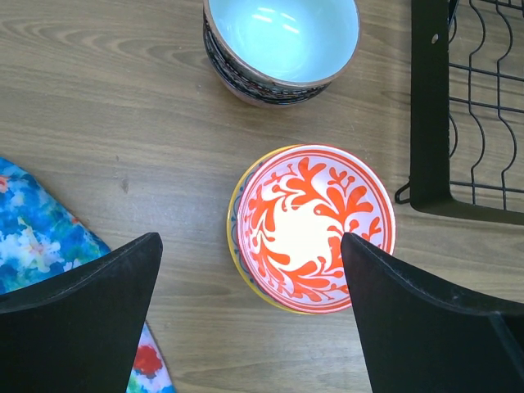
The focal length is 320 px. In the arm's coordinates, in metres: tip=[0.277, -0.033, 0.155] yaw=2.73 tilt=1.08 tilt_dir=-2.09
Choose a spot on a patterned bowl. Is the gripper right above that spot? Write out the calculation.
Patterned bowl: at (316, 224)
Spot straight below the gripper: (237, 247)
Error right in the image ≈ 0.070 m
Error up in the image ≈ 0.021 m
Image right, in the arm's axes = (cos(yaw), sin(yaw)) = (cos(2.73), sin(2.73)) = (-0.916, 0.400)
Image up, in the arm's axes = (-sin(yaw), cos(yaw)) = (-0.400, -0.916)
Move = error right × image right + error up × image up = 0.070 × (-0.916, 0.400) + 0.021 × (-0.400, -0.916) = (-0.073, 0.009) m
Goal = tip + move = (0.277, -0.033) + (-0.073, 0.009) = (0.204, -0.024) m
Length of the move = √((-0.073)² + 0.009²) = 0.074 m
Lined up (within 0.02 m)? 0.074 ≥ 0.02, so no
